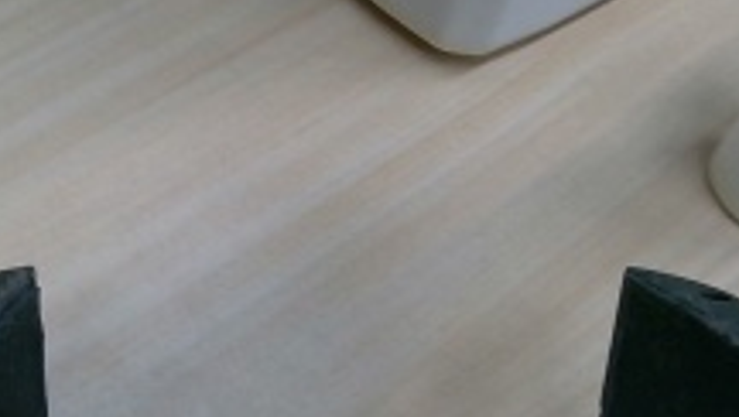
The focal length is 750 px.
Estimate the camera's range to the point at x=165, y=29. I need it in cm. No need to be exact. 18
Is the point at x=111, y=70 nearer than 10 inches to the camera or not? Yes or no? yes
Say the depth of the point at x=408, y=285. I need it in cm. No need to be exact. 15
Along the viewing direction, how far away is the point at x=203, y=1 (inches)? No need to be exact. 7
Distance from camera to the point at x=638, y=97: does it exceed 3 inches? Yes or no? yes
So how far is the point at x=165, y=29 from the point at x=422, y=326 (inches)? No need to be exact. 4
